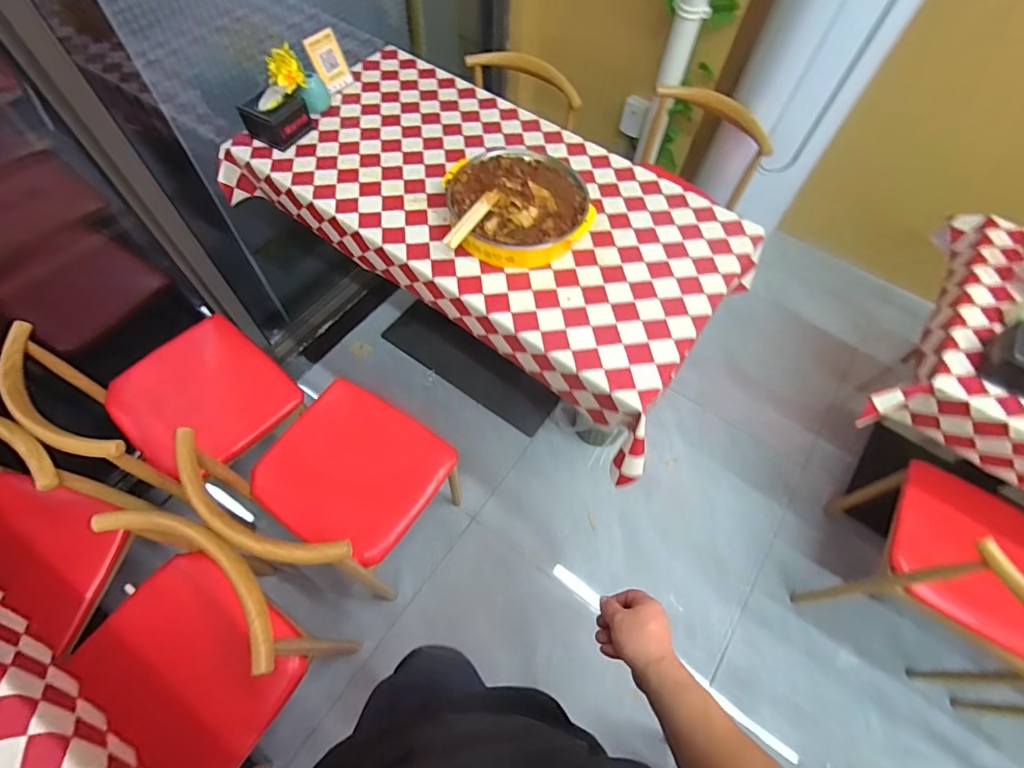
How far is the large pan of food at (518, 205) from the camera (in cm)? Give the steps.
Opposite edges: (448, 208), (595, 208)
True span ≈ 33.0 cm
Span in pixels = 595 - 448 = 147 px
Focal length ≈ 490 px
Distance from the camera = focal length · true span / span in pixels = 490 · 33.0 / 147 = 110.0 cm
